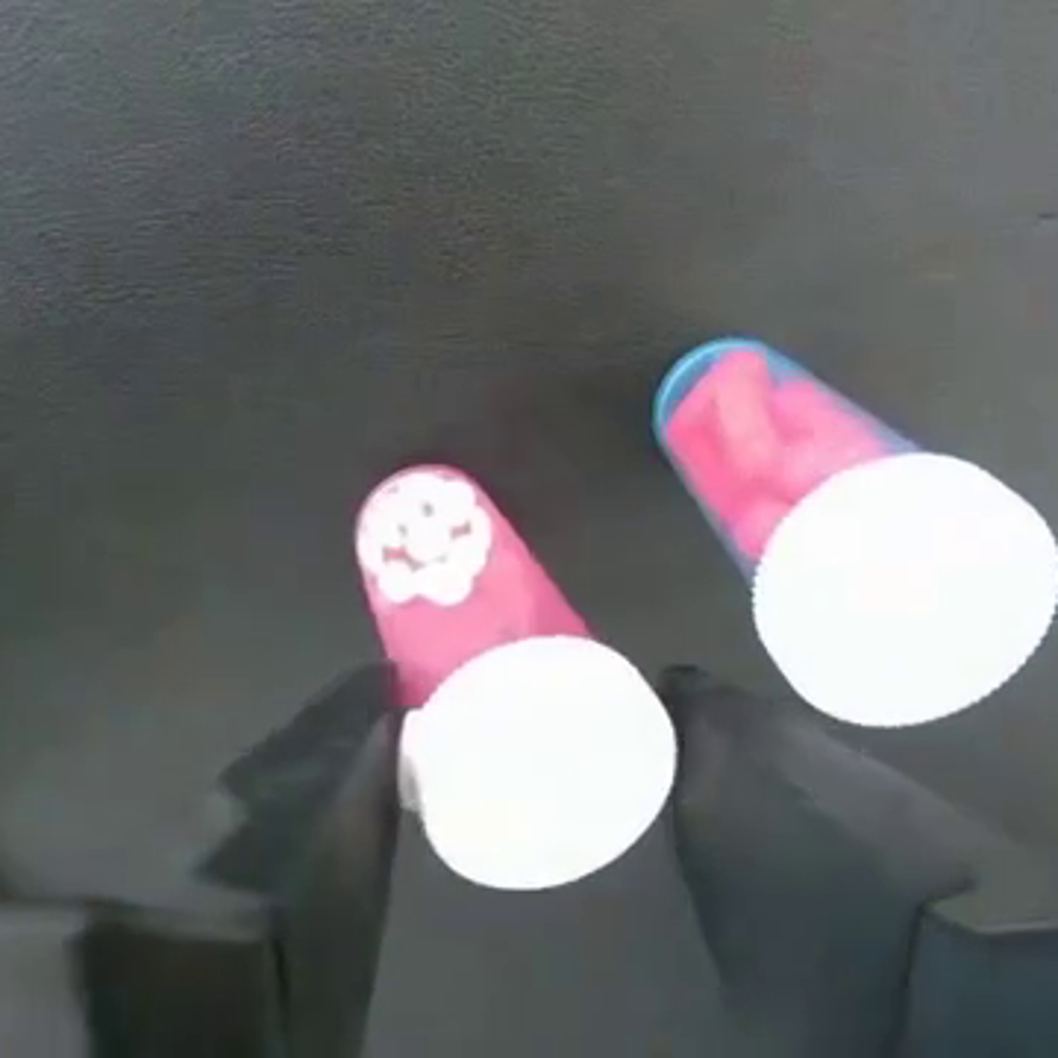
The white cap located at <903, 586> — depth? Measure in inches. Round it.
Approximately 4in.
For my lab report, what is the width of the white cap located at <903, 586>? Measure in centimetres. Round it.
3cm wide.
